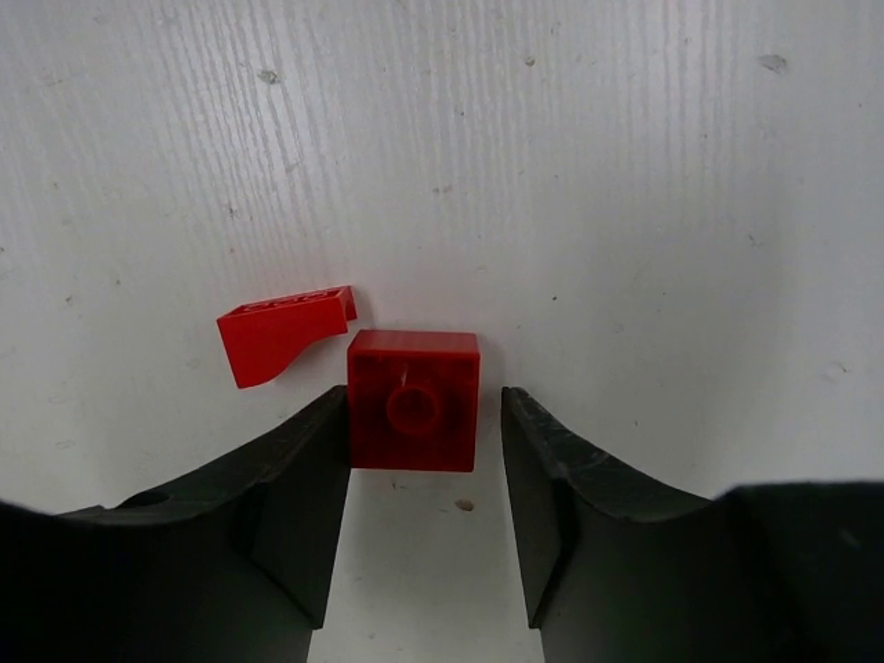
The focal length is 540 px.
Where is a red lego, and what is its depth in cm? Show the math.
Location: (412, 380)
Opposite edges: (348, 398), (476, 403)
Size in pixels = sqrt((476 - 348)^2 + (403 - 398)^2) = 128 px
Physical size ≈ 3.1 cm
Depth = focal length * physical size / size in pixels = 540 * 3.1 / 128 = 13.1 cm
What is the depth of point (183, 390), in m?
0.154
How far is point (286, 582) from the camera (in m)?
0.090
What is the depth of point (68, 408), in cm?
15.6
